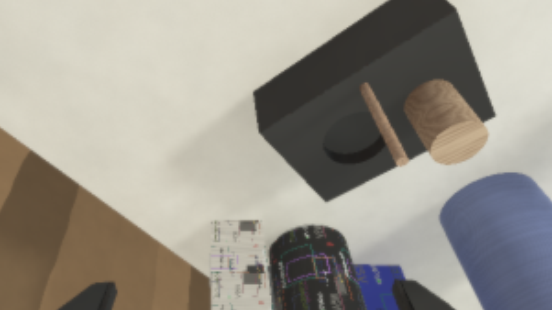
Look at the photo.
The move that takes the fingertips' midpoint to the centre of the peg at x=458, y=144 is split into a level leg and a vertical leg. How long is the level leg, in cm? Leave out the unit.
10.6
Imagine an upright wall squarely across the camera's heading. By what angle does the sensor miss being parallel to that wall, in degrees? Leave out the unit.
48
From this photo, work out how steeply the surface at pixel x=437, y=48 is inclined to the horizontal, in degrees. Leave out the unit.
0
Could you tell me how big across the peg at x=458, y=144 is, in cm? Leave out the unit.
2.8
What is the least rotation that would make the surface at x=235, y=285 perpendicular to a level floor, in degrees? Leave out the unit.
0
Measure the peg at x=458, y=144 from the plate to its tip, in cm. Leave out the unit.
3.7
